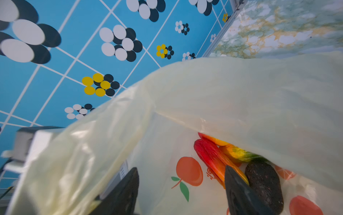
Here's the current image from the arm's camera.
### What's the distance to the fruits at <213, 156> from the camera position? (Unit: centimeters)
24.1 centimetres

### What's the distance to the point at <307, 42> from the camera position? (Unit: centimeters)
25.9 centimetres

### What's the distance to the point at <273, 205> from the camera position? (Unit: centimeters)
18.6 centimetres

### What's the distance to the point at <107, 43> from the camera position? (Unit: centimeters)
36.6 centimetres

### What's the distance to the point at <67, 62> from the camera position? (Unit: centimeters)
34.8 centimetres

